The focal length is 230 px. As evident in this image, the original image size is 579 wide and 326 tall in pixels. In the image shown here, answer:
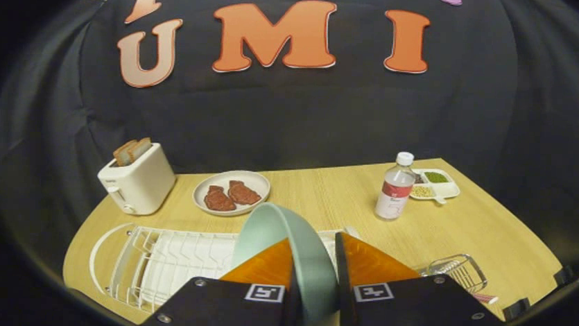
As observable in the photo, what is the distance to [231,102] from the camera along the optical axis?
2.045 feet

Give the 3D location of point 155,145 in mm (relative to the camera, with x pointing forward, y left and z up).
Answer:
(555, 376, 53)

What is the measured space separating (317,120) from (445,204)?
439mm

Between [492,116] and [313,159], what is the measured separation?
2.369ft

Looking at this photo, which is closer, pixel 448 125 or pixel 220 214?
pixel 220 214

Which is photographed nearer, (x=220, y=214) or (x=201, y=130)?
(x=220, y=214)

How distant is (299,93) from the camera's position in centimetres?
60.3

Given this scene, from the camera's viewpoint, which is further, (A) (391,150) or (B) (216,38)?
(A) (391,150)

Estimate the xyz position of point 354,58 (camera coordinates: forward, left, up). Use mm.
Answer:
(545, -173, 330)

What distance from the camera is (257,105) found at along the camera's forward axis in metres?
0.63

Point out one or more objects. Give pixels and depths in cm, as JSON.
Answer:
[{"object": "dish rack", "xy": [169, 260], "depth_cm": 35.9}, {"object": "table", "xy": [342, 197], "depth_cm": 53.0}, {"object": "plate", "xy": [312, 263], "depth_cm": 10.0}]

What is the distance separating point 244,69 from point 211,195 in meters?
0.40

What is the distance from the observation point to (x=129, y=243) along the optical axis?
0.31 m

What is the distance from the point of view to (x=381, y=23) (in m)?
0.48

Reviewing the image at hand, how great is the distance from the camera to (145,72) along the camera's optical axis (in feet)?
1.88

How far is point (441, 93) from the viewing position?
576 mm

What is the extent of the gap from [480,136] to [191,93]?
1.02m

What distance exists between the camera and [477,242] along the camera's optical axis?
0.32 meters
